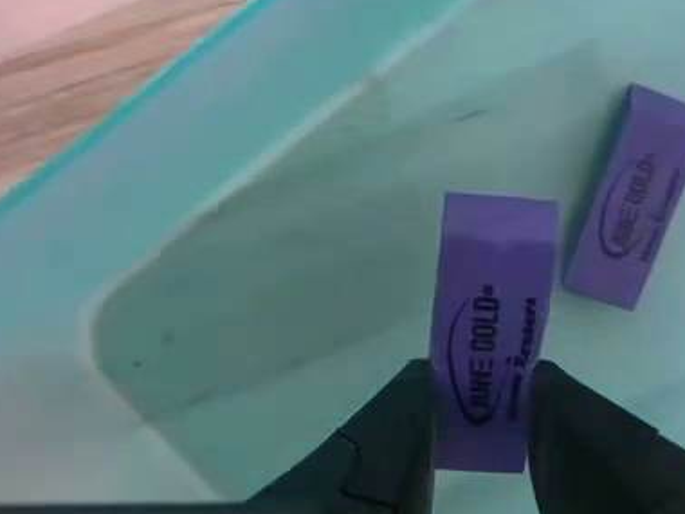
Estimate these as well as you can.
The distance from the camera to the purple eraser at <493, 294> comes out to 9 cm.
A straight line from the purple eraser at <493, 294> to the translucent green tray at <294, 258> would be 6 cm long.
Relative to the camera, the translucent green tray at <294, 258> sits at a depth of 14 cm.
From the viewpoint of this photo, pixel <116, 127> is 14 cm away.
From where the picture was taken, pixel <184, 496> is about 15 cm away.
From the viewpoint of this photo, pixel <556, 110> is 13 cm away.
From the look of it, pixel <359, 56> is 13 cm from the camera.
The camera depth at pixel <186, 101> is 13 cm.
